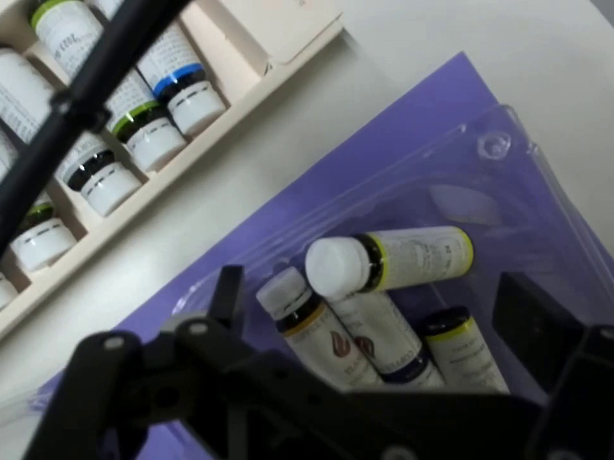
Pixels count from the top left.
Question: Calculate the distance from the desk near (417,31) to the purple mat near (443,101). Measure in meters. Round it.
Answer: ~0.04 metres

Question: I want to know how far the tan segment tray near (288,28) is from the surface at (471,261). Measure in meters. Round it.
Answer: ~0.13 metres

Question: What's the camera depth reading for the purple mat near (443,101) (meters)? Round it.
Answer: ~0.23 metres

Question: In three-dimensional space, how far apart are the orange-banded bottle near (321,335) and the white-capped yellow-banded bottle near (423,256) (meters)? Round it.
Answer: ~0.05 metres

